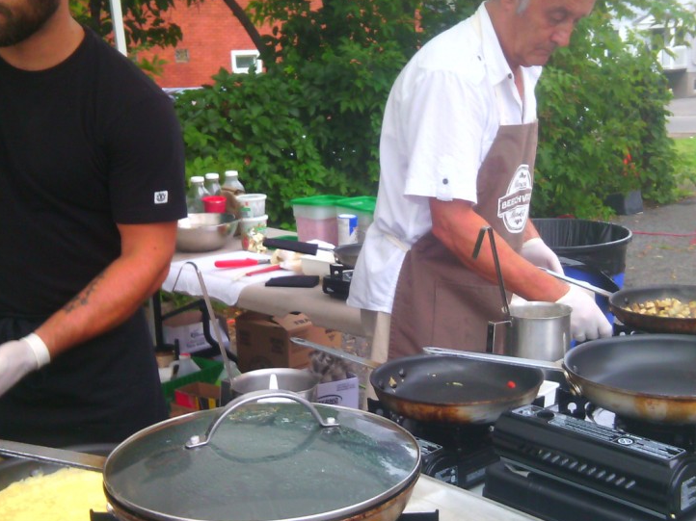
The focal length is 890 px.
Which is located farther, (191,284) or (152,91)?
(191,284)

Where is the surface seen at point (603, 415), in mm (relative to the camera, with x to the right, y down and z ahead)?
(450, 273, 1546)

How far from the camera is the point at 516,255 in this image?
2.39 metres

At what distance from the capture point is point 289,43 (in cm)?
779

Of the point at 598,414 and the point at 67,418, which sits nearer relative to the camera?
the point at 598,414

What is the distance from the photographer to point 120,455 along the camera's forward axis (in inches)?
43.8

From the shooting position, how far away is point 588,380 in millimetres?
1461

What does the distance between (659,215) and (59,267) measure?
31.7ft

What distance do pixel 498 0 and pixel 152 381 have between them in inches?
56.0

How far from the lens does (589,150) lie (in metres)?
8.82

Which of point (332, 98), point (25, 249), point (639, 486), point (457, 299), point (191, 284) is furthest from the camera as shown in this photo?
point (332, 98)

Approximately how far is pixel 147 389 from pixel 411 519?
1260mm

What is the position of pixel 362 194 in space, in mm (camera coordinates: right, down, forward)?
(120, -530, 7056)

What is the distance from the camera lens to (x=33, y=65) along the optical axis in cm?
201

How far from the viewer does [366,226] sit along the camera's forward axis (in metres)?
4.19

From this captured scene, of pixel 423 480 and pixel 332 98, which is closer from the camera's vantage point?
pixel 423 480

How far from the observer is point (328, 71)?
23.3 ft

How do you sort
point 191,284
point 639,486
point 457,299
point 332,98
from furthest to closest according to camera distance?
point 332,98, point 191,284, point 457,299, point 639,486

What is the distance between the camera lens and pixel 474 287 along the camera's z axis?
2.52 metres

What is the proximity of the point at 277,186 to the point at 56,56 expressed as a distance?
4566 mm

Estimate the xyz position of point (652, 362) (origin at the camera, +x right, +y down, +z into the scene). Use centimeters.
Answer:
(59, 20, 169)

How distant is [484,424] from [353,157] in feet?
18.5

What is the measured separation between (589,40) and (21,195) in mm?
7564
